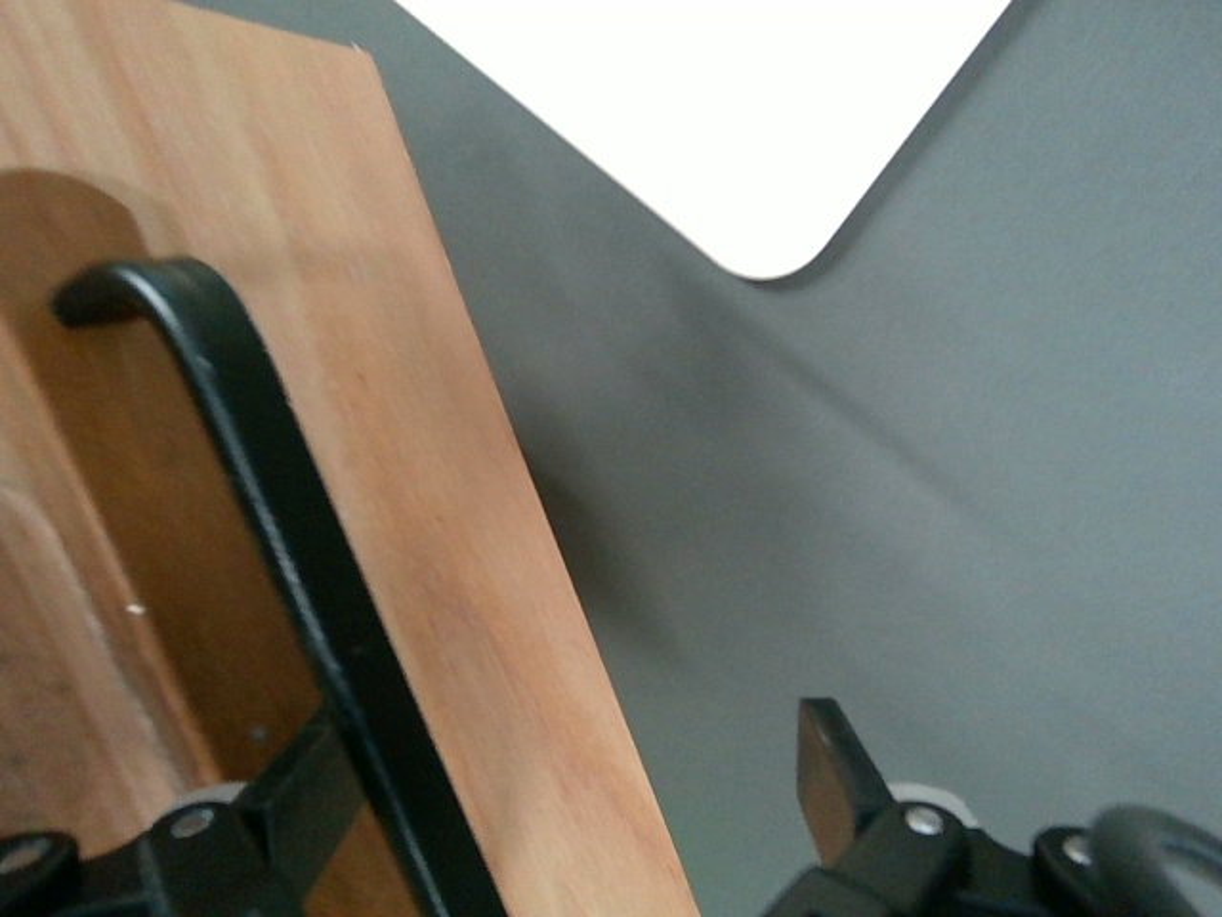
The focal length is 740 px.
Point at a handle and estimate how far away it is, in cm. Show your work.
Position in the image: (268, 497)
Edge pixels: (119, 262), (467, 821)
Size in the image = sqrt((467 - 119)^2 + (821 - 262)^2) = 658 px
Actual size: about 11.3 cm
Depth = focal length * actual size / size in the image = 740 * 11.3 / 658 = 12.7 cm
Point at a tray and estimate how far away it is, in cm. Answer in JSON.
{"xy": [724, 96], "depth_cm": 32.0}
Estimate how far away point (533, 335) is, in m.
0.408
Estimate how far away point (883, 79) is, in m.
0.291
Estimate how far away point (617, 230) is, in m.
0.366
